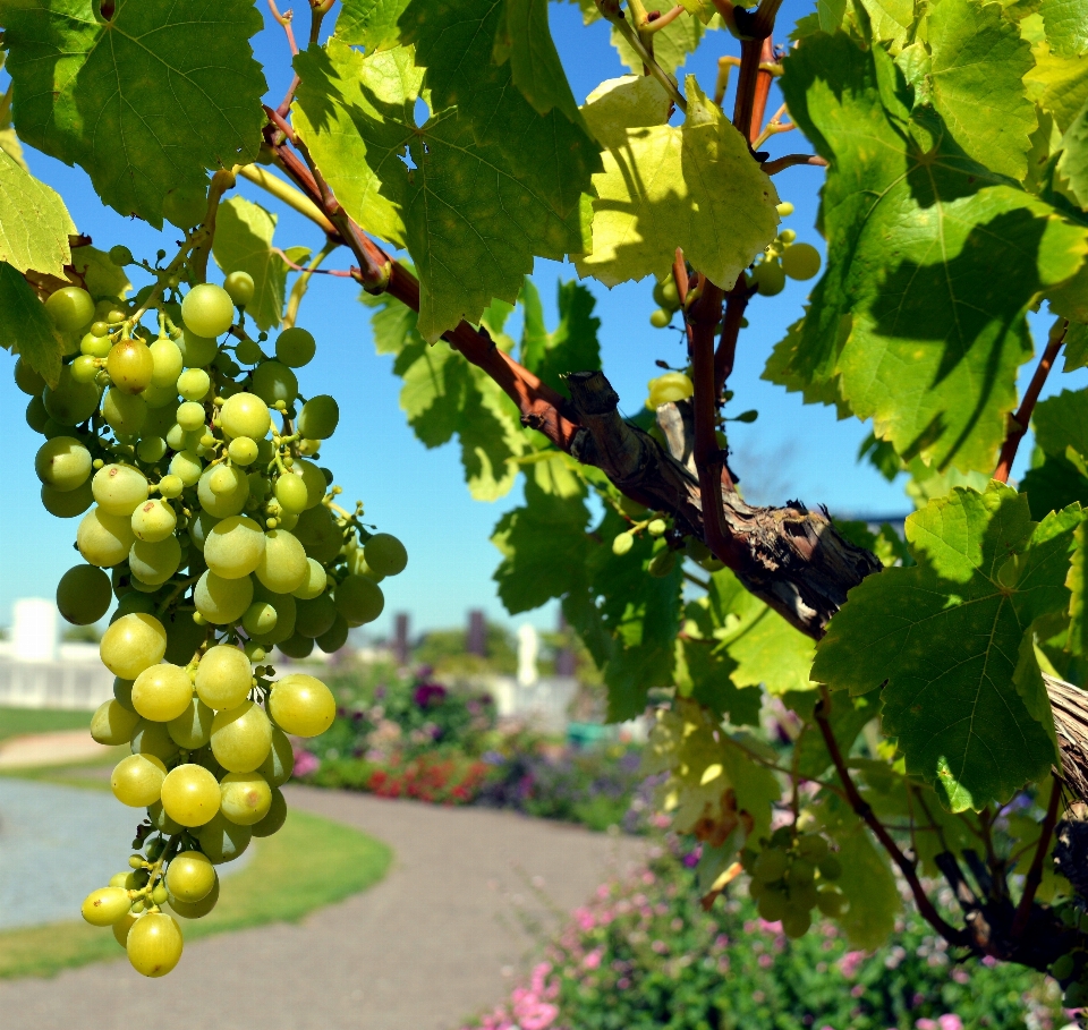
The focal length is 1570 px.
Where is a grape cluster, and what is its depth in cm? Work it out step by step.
Position in the image: (196, 575)
Edge pixels: (173, 965), (185, 252)
Size in pixels = √((185 − 173)² + (965 − 252)²) = 713 px
Real size ≈ 18.5 cm
Distance = focal length × real size / size in pixels = 1570 × 18.5 / 713 = 40.7 cm
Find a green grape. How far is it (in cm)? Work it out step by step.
Position in the image: (241, 738)
Edge pixels: (234, 772), (249, 701)
Size in pixels = √((249 − 234)² + (772 − 701)²) = 73 px
Real size ≈ 1.9 cm
Distance = focal length × real size / size in pixels = 1570 × 1.9 / 73 = 40.9 cm
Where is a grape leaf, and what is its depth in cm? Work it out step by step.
Position in the image: (958, 643)
Edge pixels: (942, 801), (994, 482)
Size in pixels = √((994 − 942)² + (801 − 482)²) = 323 px
Real size ≈ 8.4 cm
Distance = focal length × real size / size in pixels = 1570 × 8.4 / 323 = 40.8 cm
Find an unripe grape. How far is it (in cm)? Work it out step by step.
Position in the image: (190, 794)
Edge pixels: (181, 765), (198, 825)
Size in pixels = √((198 − 181)² + (825 − 765)²) = 62 px
Real size ≈ 1.6 cm
Distance = focal length × real size / size in pixels = 1570 × 1.6 / 62 = 40.5 cm
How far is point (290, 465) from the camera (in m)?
0.42
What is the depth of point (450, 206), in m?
0.40
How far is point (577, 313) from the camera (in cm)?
60.2
